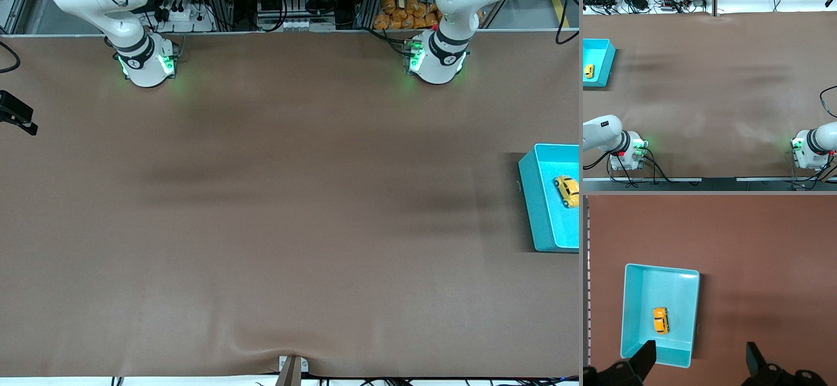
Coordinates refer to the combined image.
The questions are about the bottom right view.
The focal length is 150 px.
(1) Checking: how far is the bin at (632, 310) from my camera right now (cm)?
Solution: 56.1
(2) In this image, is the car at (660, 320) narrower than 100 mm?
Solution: yes
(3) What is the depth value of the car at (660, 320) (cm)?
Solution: 56.9
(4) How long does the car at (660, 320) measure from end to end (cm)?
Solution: 10.6
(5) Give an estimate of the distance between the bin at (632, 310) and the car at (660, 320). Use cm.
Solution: 10.7
